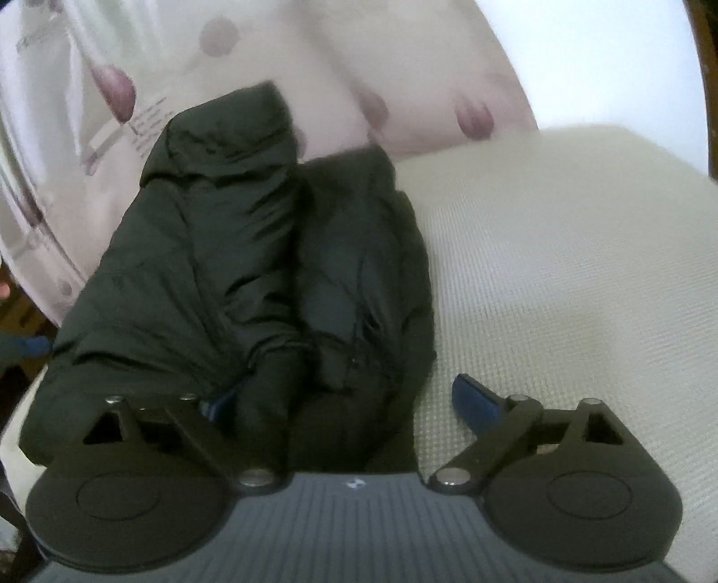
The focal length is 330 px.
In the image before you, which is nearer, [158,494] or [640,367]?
[158,494]

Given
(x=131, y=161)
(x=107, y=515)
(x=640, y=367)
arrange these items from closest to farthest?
1. (x=107, y=515)
2. (x=640, y=367)
3. (x=131, y=161)

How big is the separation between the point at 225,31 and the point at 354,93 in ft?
0.656

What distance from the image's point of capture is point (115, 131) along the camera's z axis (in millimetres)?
431

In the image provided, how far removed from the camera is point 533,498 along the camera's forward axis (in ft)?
0.156

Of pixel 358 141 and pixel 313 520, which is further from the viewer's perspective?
pixel 358 141

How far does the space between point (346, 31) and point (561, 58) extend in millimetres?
261

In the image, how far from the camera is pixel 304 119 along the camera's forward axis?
39.3cm

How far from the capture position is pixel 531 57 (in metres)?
0.270

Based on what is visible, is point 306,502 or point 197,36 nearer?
point 306,502

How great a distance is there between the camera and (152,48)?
29.9 cm

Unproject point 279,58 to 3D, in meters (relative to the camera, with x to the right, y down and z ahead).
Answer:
(-0.099, -0.309, 0.334)

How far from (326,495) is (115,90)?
1.873ft

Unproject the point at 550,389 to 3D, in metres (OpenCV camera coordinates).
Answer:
(0.102, 0.046, 0.153)

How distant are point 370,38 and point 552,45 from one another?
21.9 centimetres

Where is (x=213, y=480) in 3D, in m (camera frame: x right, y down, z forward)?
(-0.028, 0.034, 0.054)

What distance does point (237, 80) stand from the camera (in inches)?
13.98

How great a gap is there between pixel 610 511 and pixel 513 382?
13.4 centimetres

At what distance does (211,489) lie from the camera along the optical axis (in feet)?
0.169

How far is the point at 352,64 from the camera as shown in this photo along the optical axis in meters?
0.334

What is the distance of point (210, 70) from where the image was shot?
0.340 m

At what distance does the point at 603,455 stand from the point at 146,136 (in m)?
0.586

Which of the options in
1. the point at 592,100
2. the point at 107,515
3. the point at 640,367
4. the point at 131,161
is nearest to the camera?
the point at 107,515
